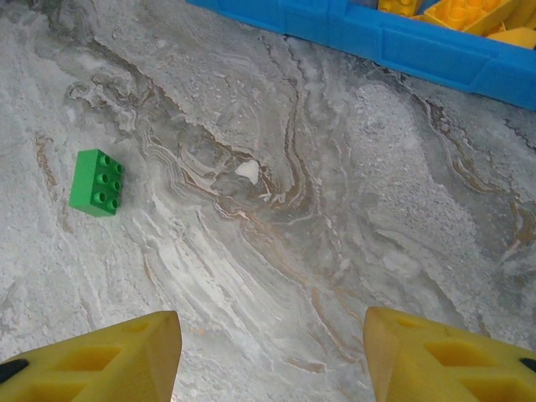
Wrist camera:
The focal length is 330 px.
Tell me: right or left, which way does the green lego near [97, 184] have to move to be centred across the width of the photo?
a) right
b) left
a)
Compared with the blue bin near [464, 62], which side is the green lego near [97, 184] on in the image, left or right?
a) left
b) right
a)
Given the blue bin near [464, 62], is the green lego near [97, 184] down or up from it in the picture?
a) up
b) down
b)
